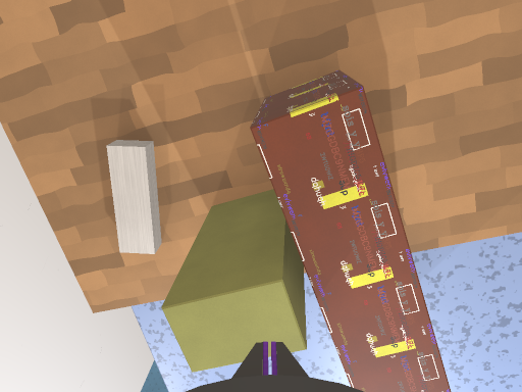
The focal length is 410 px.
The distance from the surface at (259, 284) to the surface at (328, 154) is 8 cm.
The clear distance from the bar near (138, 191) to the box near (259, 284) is 5 cm.
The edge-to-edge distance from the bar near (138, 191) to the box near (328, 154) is 10 cm.
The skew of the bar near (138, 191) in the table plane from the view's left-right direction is 89°.
